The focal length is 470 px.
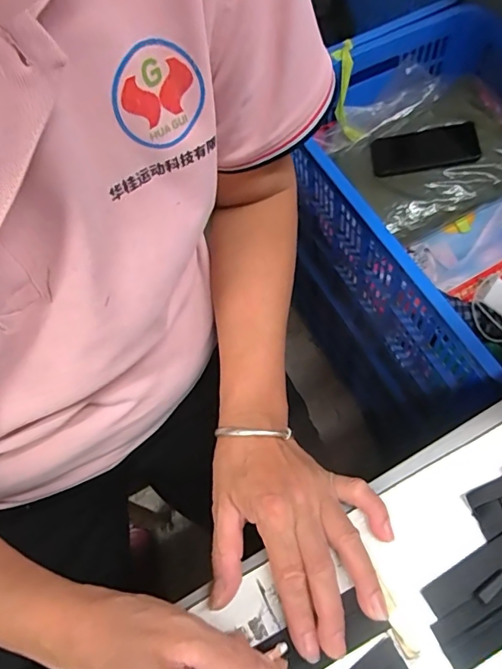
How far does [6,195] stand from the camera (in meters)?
0.197

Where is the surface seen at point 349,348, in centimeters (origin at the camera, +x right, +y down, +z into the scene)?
(21.3, 3.0, 99.2)

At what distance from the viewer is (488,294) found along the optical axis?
0.756m

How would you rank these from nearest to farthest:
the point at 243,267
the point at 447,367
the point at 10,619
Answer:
the point at 10,619, the point at 243,267, the point at 447,367

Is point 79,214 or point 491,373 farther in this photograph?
point 491,373

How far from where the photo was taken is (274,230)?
0.406 metres

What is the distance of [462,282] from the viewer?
2.500 ft

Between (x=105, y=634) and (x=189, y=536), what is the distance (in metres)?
0.820

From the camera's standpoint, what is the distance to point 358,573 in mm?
288

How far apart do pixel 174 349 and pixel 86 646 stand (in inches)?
8.20

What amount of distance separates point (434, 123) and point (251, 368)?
648 mm

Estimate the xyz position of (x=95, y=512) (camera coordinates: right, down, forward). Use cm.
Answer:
(-16.4, 19.1, 50.7)

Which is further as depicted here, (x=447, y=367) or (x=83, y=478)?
(x=447, y=367)

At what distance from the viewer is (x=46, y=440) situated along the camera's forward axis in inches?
14.47

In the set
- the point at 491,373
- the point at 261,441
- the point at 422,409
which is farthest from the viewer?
the point at 422,409

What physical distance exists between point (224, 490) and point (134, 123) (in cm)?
23.1

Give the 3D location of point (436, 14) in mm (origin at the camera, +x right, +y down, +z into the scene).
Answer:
(325, -556, 830)

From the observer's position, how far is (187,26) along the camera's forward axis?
0.221 m

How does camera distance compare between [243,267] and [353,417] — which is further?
[353,417]

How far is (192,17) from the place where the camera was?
219 mm

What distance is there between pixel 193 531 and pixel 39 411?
32.10 inches

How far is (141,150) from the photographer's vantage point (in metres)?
0.245

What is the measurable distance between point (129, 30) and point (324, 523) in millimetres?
289
